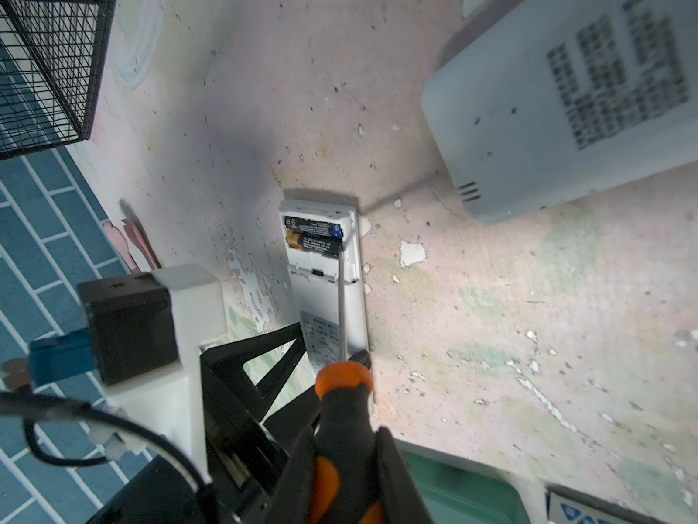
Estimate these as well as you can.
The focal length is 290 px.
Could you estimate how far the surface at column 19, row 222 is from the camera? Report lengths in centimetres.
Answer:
Depth: 44.5 cm.
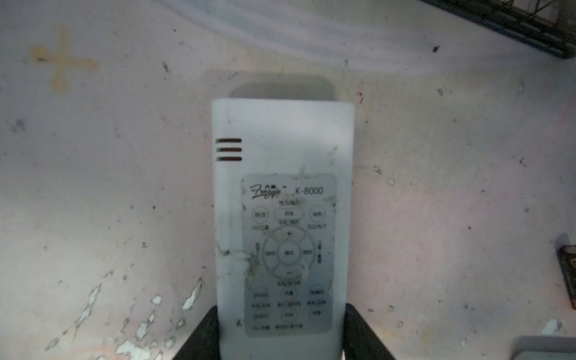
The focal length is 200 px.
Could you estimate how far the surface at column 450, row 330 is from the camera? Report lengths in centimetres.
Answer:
Depth: 11.5 cm.
